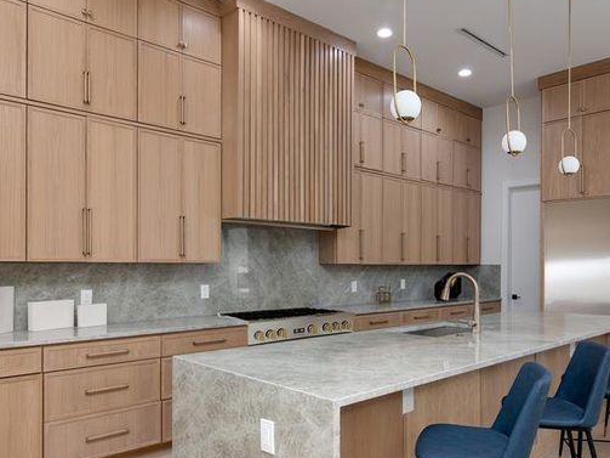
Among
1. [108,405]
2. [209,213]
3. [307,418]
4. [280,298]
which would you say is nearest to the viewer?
[307,418]

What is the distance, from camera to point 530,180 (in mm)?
6277

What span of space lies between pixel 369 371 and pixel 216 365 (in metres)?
0.64

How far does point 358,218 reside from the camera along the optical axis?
5.36 metres

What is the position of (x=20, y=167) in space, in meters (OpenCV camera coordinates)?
(-1.66, -0.35, 3.30)

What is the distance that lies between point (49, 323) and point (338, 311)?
2.37 m

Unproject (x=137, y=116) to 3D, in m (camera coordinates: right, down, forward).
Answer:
(-1.13, -0.75, 3.80)

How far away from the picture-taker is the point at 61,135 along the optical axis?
3.46 m

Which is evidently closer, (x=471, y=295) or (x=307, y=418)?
(x=307, y=418)

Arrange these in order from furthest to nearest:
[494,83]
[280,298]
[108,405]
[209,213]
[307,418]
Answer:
1. [494,83]
2. [280,298]
3. [209,213]
4. [108,405]
5. [307,418]

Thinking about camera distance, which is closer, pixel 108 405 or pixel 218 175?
pixel 108 405

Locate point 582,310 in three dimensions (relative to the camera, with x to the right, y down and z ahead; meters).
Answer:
(2.84, 0.83, 5.19)

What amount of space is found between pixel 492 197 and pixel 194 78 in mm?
4193

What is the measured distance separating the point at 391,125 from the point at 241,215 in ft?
7.58

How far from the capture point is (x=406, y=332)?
10.4 feet

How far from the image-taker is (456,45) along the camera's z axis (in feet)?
16.3

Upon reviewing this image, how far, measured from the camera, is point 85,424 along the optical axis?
3197 mm

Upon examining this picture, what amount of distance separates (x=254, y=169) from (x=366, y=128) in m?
1.71

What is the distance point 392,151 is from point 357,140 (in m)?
0.53

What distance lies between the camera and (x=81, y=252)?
11.5 ft

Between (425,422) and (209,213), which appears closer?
(425,422)

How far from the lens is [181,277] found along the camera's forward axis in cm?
432

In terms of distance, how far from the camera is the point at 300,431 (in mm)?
1755
